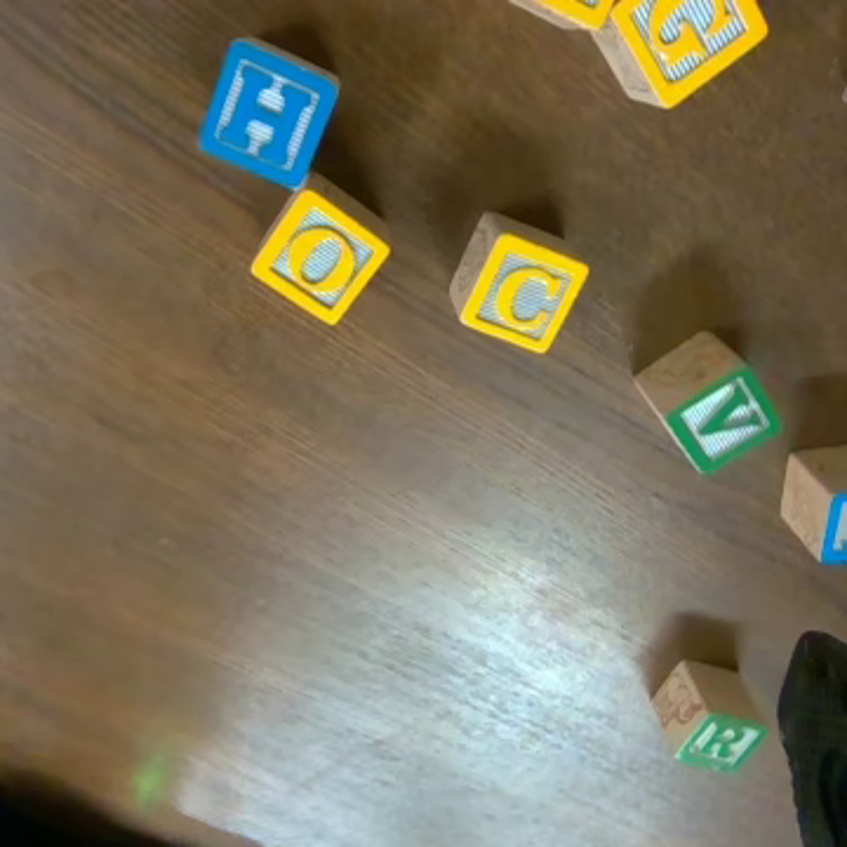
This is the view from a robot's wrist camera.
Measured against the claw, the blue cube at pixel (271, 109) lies left.
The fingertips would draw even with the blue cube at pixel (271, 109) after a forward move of 14.7 cm.
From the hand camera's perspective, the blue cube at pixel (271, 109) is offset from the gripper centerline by 5.9 cm up.
